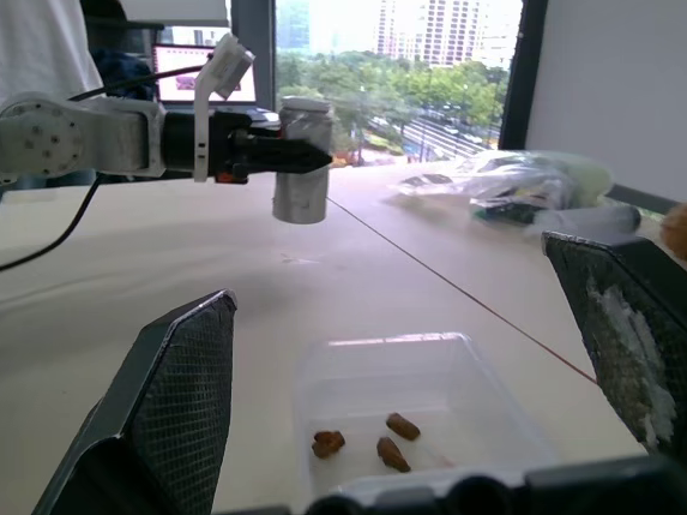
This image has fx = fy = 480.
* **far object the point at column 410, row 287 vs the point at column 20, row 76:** the point at column 20, row 76
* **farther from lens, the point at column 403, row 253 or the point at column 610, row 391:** the point at column 403, row 253
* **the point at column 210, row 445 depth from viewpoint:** 7.7 cm
